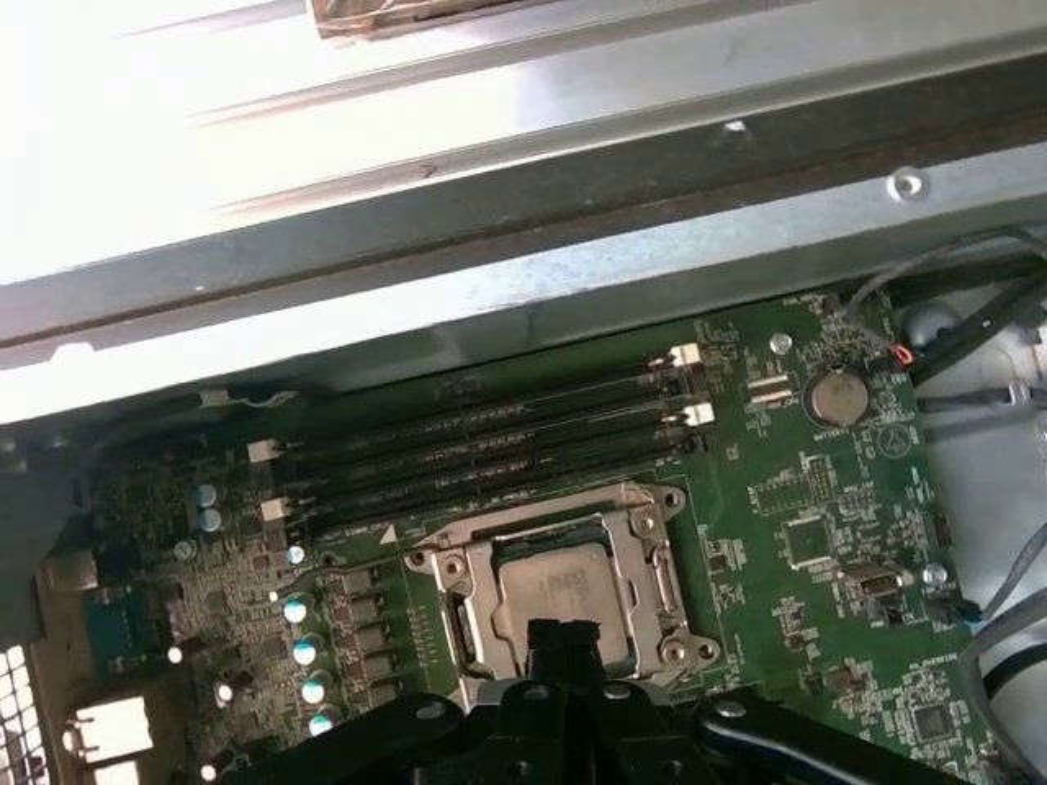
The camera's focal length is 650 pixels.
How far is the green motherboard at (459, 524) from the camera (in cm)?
23.2
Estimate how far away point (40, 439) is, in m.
0.17
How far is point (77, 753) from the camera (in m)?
0.20
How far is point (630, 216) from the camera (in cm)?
8.8
